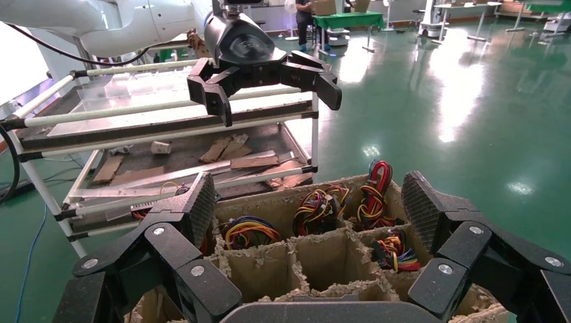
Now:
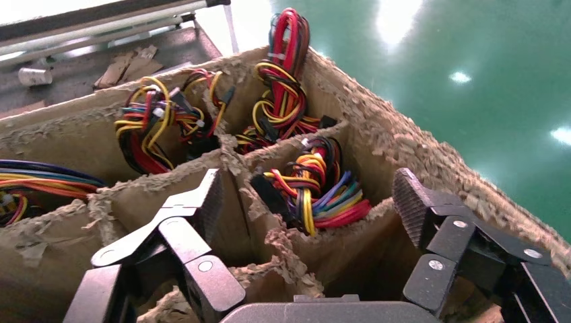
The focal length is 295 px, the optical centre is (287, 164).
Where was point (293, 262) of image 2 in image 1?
[385, 282]
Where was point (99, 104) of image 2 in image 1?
[283, 195]
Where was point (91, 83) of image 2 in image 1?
[197, 157]
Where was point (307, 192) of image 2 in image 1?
[394, 252]
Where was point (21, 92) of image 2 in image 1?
[148, 157]
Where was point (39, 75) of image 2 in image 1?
[164, 146]
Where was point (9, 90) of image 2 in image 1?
[141, 155]
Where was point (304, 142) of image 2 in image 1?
[389, 231]
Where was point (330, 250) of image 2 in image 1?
[401, 283]
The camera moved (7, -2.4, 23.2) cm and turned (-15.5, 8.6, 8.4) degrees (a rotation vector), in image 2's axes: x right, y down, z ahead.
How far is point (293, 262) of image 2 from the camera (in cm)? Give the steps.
Same point in image 1: (385, 282)
Lens distortion: small
Corrected for the turn = (385, 282) rotated by (15.5, -8.6, -8.4) degrees = (342, 183)
Shift in y = 183 - 262 = -79 px
Pixels from centre = 183 - 164 = 19 px
Depth = (focal length * move down - pixels from centre * move ahead) / shift = (295 * (-2.4) - 19 * 23.2) / (-79) = (-708 - 440.8) / (-79) = -1148.8 / (-79) = 14.5 cm
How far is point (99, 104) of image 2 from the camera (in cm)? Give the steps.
Same point in image 1: (283, 195)
Lens distortion: small
Corrected for the turn = (283, 195) rotated by (15.5, -8.6, -8.4) degrees = (237, 118)
Shift in x = 237 - 99 = 138 px
Pixels from centre = 237 - 287 = -50 px
Depth = (focal length * move right - pixels from centre * move ahead) / shift = (295 * 7 - (-50) * 23.2) / 138 = (2065 - (-1160)) / 138 = 3225 / 138 = 23.4 cm
